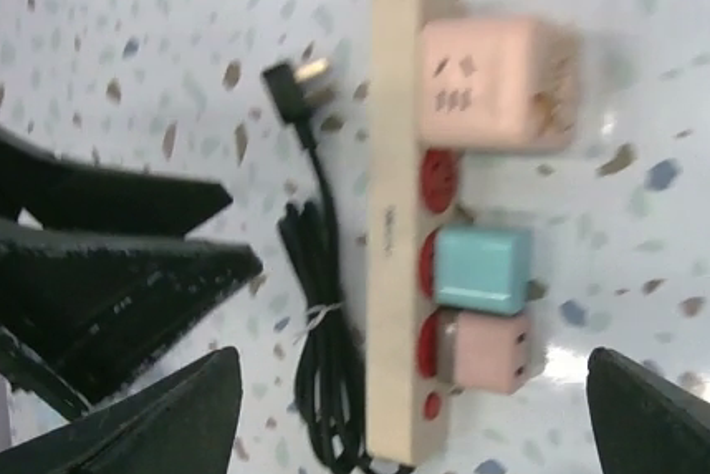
Pick the larger one by real-world size: the pink cube at (498, 77) or the teal plug block at (480, 261). pink cube
Looking through the camera, how would the red outlet at (441, 161) have to move, left/right, up/down and forward/back, to end up at the teal plug block at (480, 261)? I need it in inches. A rough figure will do. 1 to the right / 2 down / 0 back
To reach the red outlet, which vertical direction in the picture must the pink cube at (498, 77) travel? down
